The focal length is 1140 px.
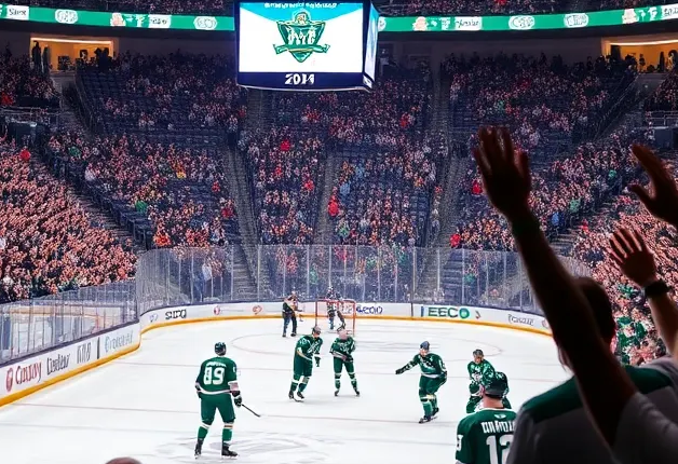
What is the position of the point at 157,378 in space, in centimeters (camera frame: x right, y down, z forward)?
(-397, 318, 2488)

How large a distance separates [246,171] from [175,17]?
21.4 feet

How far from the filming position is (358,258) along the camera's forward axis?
39044 millimetres

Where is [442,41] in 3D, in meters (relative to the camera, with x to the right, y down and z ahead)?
(4.43, -8.19, 48.67)

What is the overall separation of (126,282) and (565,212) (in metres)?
16.5

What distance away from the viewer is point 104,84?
1767 inches

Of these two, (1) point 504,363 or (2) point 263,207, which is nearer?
(1) point 504,363

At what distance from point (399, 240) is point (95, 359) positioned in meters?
16.8

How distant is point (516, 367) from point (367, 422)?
729cm

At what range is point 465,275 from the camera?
38041mm

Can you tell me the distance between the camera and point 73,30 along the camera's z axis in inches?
1785

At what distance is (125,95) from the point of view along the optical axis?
44824mm

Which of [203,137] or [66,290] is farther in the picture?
[203,137]

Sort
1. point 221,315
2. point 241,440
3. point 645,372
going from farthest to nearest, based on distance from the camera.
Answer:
point 221,315, point 241,440, point 645,372

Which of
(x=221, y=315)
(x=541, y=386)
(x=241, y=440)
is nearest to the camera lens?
(x=241, y=440)

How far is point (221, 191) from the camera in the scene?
4252 centimetres

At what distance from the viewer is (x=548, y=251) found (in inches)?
99.5

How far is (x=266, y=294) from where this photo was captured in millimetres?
39514

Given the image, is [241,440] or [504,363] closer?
[241,440]

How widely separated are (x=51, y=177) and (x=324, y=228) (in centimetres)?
1026

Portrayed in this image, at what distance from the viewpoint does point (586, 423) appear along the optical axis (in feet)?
11.1

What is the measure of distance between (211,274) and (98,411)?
55.8ft

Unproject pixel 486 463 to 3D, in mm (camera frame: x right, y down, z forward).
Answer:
(1265, 1990, 10014)
